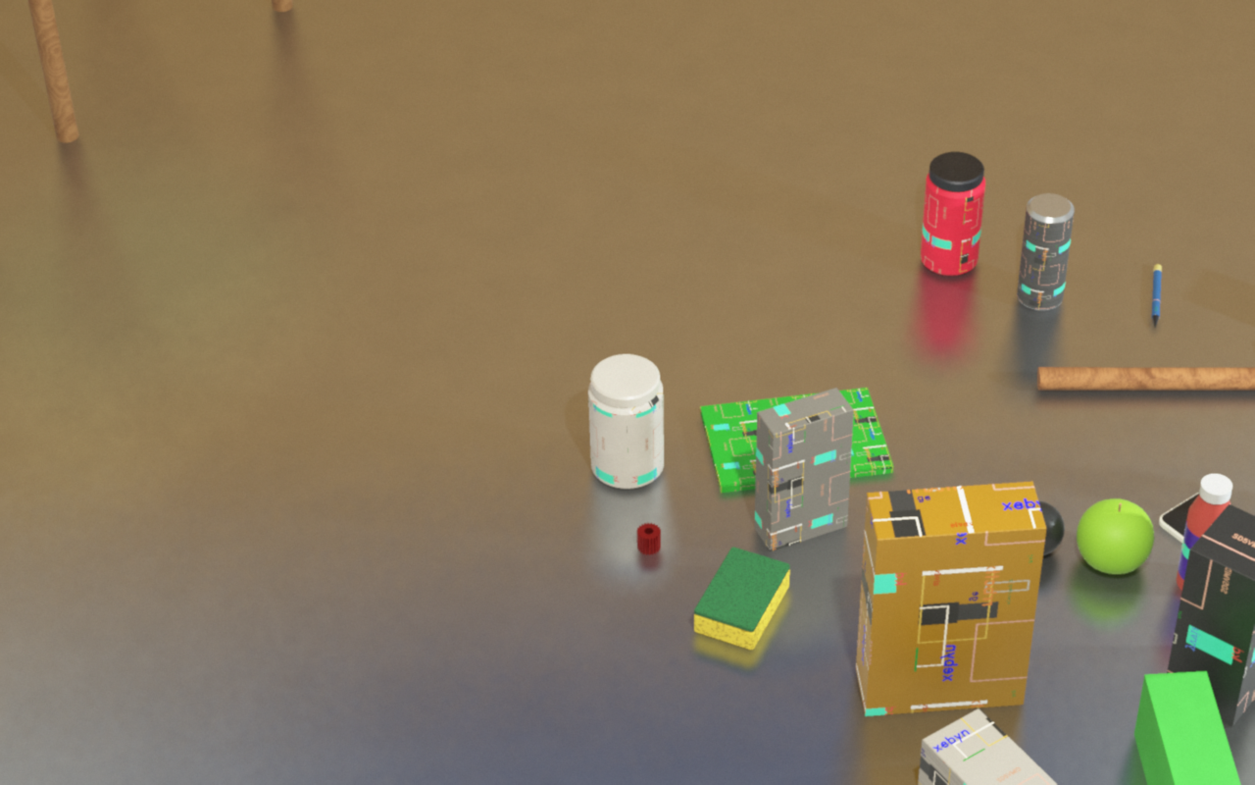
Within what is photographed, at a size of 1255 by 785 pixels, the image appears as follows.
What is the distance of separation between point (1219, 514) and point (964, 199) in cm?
54.8

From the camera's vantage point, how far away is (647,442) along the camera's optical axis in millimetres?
2611

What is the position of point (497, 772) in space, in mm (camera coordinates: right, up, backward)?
(-123, -360, -2366)

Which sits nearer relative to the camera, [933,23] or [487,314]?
[487,314]

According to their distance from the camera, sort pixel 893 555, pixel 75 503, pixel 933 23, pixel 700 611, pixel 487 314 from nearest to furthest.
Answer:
pixel 893 555 → pixel 700 611 → pixel 75 503 → pixel 487 314 → pixel 933 23

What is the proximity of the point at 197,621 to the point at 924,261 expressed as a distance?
95.7 centimetres

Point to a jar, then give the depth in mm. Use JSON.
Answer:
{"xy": [953, 213], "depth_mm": 2844}

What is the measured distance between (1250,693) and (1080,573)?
229 millimetres

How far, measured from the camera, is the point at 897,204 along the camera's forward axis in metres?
3.02

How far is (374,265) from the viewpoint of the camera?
2.95 metres

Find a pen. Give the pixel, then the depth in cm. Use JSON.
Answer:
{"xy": [1156, 293], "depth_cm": 286.7}

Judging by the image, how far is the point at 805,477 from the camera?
2.53 meters

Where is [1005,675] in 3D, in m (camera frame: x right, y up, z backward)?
(0.362, -0.271, -2.386)

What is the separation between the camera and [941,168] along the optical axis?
2840mm

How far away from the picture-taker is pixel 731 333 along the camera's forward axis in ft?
9.32

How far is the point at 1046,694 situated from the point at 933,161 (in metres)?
0.70

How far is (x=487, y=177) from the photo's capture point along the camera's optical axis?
10.082 ft

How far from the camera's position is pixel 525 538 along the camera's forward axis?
8.534 ft

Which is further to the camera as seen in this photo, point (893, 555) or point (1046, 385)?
point (1046, 385)
